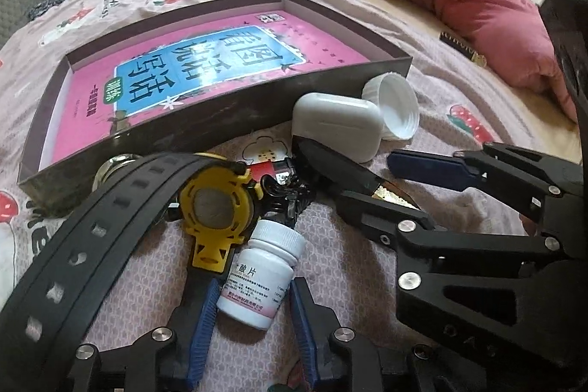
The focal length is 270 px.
* **the white pill bottle z-depth:** 10.7 centimetres.
* **length estimate for the white pill bottle:** 4.5 centimetres.
* **width of the white pill bottle:** 2.5 centimetres.
